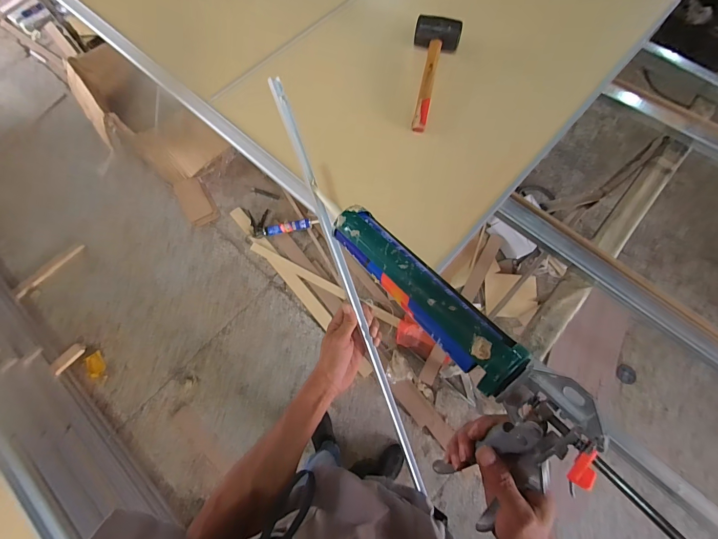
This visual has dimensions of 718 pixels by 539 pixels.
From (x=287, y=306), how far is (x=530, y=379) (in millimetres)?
1438

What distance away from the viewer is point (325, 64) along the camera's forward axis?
35.14 inches

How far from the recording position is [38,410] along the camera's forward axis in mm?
1193

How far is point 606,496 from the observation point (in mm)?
1367

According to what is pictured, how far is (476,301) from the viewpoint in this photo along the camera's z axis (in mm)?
1653

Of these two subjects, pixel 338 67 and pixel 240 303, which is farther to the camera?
pixel 240 303

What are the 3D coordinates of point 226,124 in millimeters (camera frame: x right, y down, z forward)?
(-311, -341, 796)

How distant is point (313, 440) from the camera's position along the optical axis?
1.410 metres

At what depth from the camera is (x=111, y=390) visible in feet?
4.968

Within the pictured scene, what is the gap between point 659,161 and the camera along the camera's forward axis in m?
0.918

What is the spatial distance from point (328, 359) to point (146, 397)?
55.73 inches

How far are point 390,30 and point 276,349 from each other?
4.265 ft

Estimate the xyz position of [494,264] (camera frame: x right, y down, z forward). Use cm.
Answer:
(67.4, -2.7, 167.8)

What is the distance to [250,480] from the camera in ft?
1.361

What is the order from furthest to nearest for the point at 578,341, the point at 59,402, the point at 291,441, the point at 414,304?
the point at 578,341
the point at 59,402
the point at 291,441
the point at 414,304

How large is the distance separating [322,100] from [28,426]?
1405mm

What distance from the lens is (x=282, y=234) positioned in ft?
5.722

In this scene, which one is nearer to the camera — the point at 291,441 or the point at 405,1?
the point at 291,441

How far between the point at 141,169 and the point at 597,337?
251.7 centimetres

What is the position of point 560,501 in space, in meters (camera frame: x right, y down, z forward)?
(0.801, 0.923, 1.349)

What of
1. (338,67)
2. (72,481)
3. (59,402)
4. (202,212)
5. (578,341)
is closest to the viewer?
(338,67)

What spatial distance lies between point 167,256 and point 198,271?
0.182m
